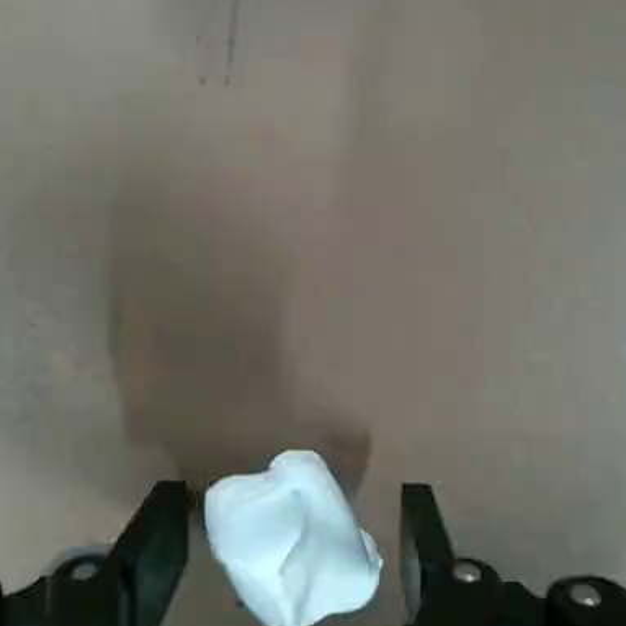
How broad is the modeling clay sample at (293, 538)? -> 1.2 inches
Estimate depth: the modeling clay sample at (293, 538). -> 5.4 inches
